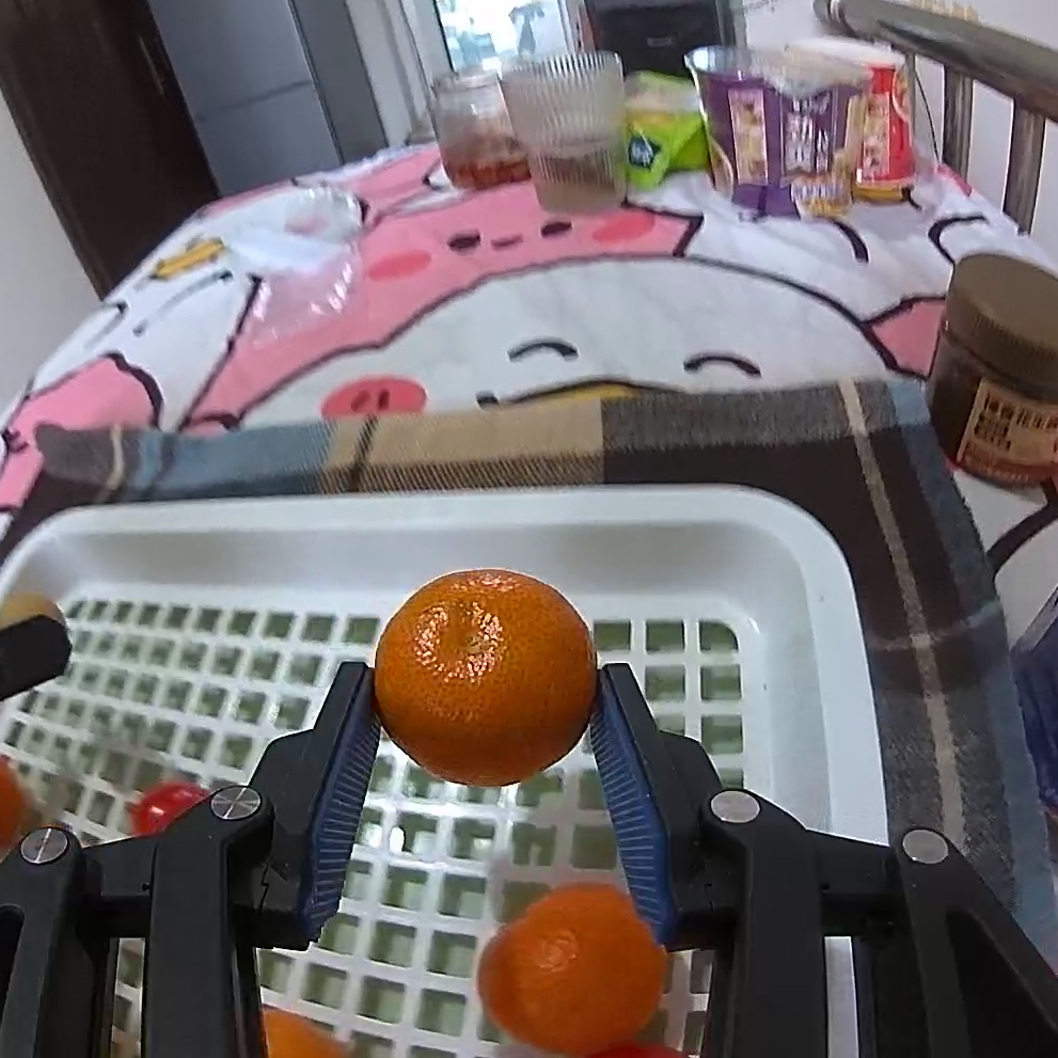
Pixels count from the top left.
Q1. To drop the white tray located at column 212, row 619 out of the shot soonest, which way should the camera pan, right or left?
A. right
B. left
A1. A. right

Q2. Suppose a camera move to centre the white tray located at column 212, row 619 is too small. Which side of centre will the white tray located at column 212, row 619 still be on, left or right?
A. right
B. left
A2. B. left

